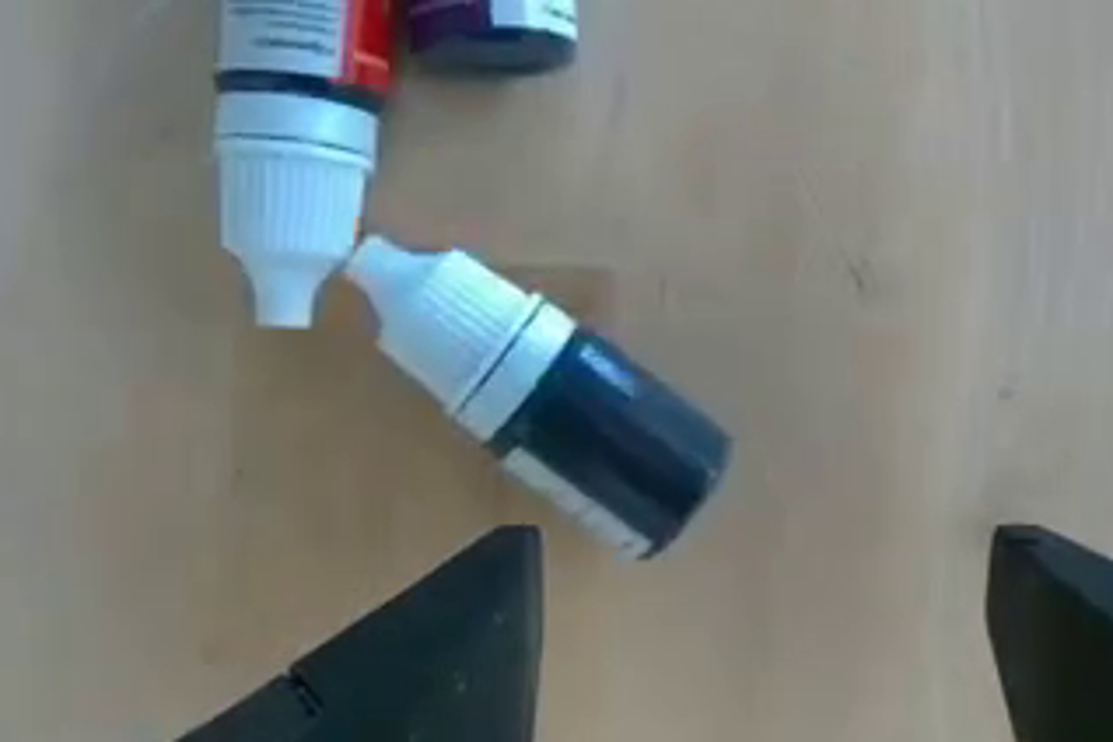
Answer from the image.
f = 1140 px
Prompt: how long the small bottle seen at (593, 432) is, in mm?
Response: About 48 mm

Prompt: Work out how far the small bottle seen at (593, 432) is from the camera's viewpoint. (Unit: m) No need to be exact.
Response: About 0.13 m

